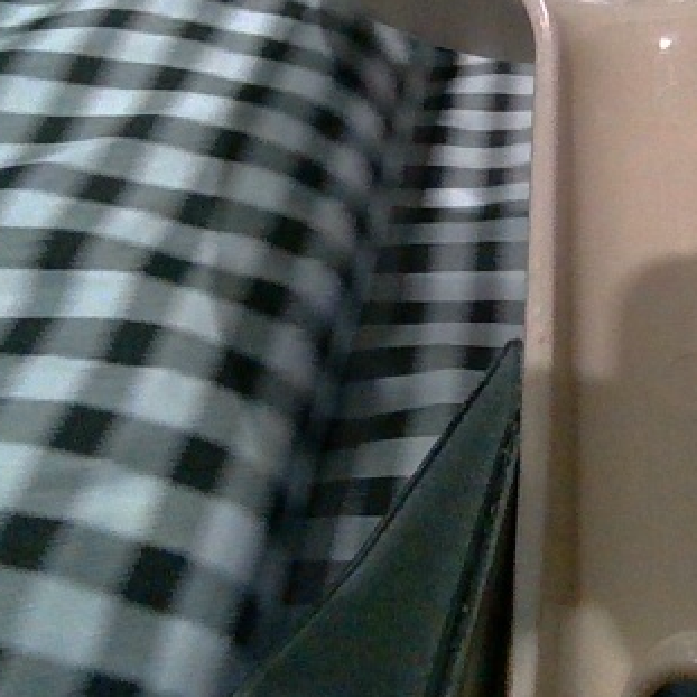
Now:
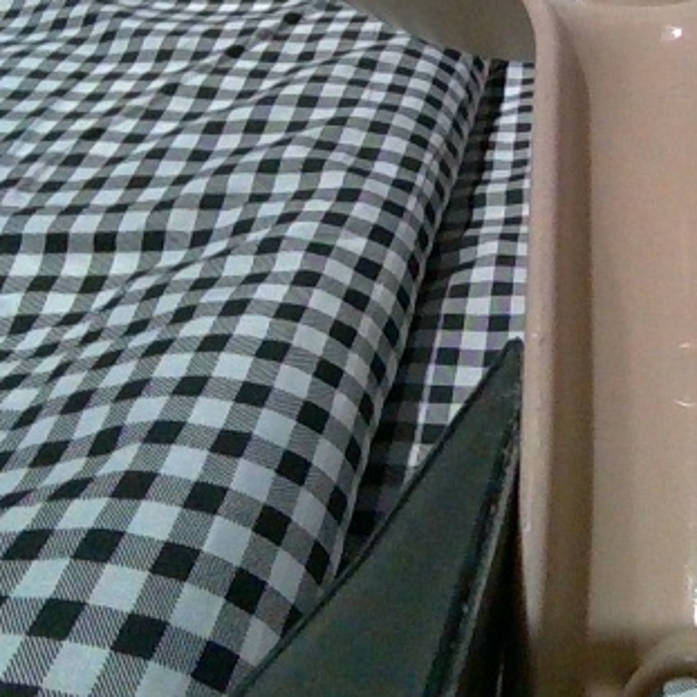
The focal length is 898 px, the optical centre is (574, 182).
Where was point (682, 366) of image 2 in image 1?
moved
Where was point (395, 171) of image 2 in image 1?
[256, 257]
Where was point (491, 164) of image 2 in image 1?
[448, 176]
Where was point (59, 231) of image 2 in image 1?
out of view
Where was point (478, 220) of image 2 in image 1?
[422, 302]
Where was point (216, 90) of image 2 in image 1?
out of view
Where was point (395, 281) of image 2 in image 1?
[232, 590]
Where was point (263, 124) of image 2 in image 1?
out of view
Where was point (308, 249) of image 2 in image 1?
out of view
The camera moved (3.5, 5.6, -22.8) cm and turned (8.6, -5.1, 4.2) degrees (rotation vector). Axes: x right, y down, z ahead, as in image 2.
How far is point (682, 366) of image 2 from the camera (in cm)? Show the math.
Same point in image 1: it moved, so can't triangulate
Depth ≈ 9.0 cm
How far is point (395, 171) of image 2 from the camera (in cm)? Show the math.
Same point in image 1: (256, 257)
Lens distortion: small
Corrected for the turn = (256, 257) rotated by (-8.6, 5.1, -4.2) degrees = (348, 412)
Parallax in y = 412 - 171 = 241 px
Pixels from centre = 412 - 182 = 230 px
Depth = (focal length · move down - pixels from centre · move ahead) / parallax = (898 · 5.6 - 230 · (-22.8)) / 241 = (5028.8 - (-5244)) / 241 = 10272.8 / 241 = 42.6 cm
